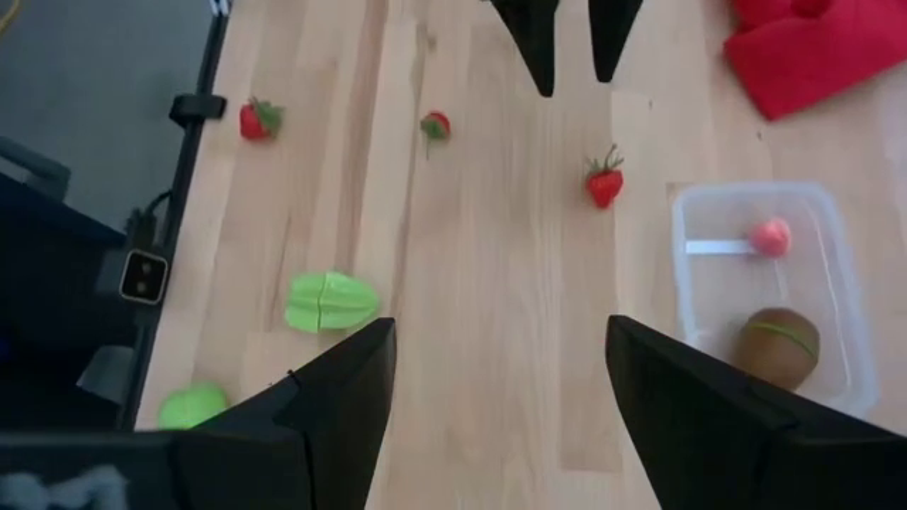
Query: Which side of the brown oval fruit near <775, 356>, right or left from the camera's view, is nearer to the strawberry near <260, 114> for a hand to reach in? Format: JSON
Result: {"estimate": "left"}
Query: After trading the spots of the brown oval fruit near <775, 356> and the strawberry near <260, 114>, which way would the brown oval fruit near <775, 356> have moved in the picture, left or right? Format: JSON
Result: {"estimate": "left"}
